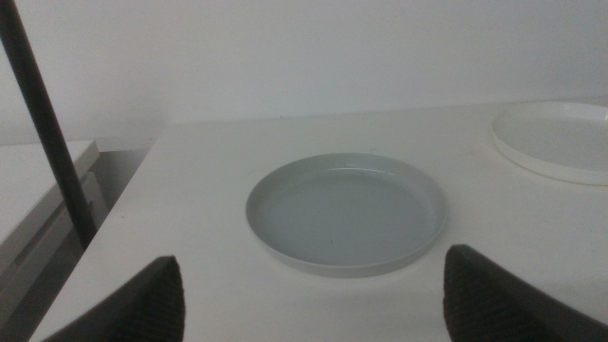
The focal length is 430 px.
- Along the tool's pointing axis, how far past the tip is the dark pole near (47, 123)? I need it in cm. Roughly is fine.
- To be level with the dark pole near (47, 123), the gripper must still advance 29 cm.
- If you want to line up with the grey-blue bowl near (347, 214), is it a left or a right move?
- In this image, the grey-blue bowl near (347, 214) sits on the gripper's right.
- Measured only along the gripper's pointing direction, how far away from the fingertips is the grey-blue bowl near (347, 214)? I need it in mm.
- Moving straight along its axis, the tool tip reaches the level of the grey-blue bowl near (347, 214) after 263 mm.
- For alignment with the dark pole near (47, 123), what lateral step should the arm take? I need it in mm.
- The lateral shift required before the jaws line up with the dark pole near (47, 123) is 240 mm to the left.
